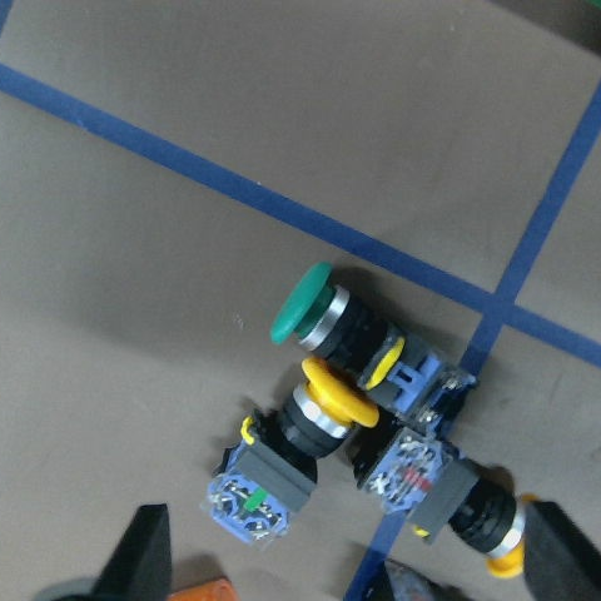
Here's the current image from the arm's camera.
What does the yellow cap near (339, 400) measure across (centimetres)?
My estimate is 1.4cm.
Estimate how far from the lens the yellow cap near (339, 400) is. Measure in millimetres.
The depth is 222mm.
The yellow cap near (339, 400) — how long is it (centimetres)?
3.4cm or so.
